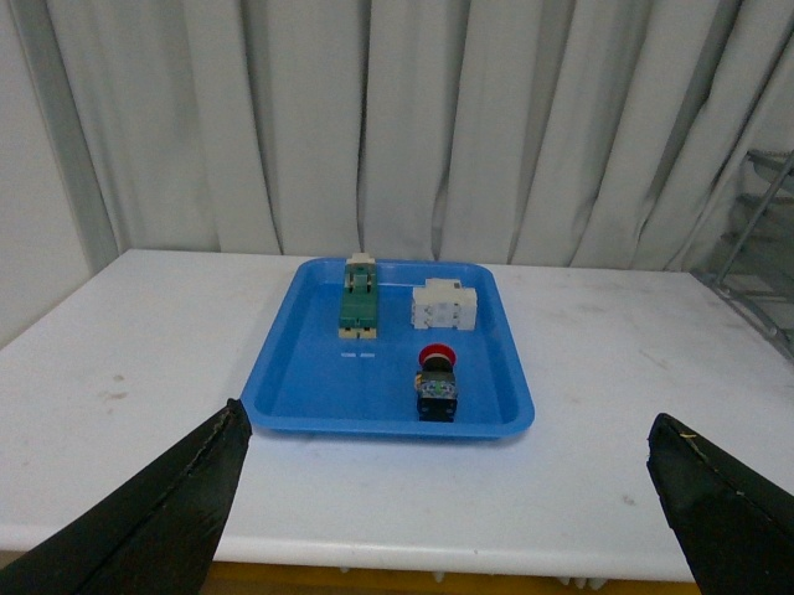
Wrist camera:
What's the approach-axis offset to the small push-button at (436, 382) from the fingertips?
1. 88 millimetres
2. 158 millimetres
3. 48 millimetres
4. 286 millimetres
4
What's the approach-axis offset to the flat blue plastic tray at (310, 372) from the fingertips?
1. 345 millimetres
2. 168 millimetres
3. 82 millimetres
1
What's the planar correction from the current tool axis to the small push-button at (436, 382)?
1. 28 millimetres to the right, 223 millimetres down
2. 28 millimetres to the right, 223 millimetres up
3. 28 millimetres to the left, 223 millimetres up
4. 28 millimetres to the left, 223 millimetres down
1
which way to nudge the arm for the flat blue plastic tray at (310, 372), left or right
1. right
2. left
2
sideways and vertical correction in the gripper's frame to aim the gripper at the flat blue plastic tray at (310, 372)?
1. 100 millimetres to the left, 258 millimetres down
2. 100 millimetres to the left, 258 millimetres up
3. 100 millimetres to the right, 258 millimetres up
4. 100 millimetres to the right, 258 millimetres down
1
